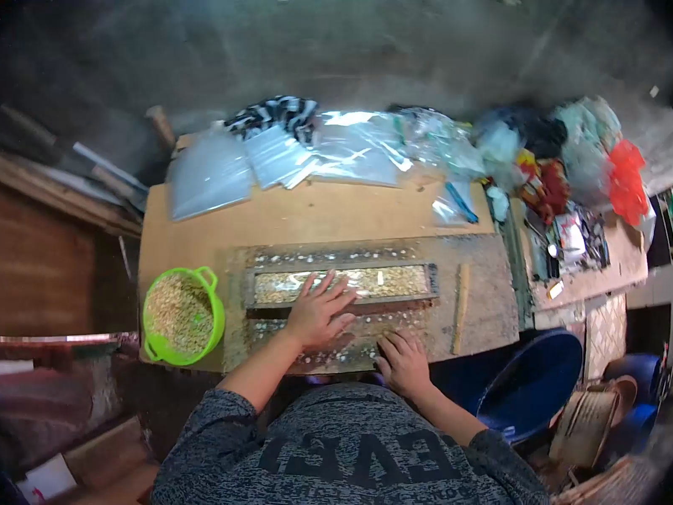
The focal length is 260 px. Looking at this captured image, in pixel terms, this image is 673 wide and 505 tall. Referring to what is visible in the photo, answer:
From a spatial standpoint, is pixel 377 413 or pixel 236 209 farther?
pixel 236 209

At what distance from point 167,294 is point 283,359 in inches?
13.07

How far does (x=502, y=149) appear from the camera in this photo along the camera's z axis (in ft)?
2.053

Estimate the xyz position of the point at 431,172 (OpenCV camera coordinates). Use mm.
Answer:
(265, -222, 665)

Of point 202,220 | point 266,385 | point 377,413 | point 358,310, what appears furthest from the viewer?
point 202,220

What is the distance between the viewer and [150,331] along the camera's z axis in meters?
0.458

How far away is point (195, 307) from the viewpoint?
21.54 inches

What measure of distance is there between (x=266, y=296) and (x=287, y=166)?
35.1 cm

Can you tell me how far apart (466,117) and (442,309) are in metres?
0.620

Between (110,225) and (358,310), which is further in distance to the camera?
(110,225)

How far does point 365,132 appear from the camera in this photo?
691mm

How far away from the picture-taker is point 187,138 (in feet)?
2.241

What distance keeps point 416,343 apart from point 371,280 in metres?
0.165

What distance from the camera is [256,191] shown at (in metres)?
0.645

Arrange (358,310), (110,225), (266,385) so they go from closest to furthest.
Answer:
1. (266,385)
2. (358,310)
3. (110,225)

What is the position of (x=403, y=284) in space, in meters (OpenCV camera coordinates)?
(0.144, 0.069, 0.540)

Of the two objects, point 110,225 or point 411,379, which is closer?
point 411,379

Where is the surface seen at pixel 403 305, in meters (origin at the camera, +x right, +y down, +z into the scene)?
(0.152, 0.119, 0.562)

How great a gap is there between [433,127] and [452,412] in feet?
2.576

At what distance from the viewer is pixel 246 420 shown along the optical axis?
1.051 feet

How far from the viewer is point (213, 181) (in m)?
0.639

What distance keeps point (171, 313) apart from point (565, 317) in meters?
1.181

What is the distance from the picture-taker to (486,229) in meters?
0.660
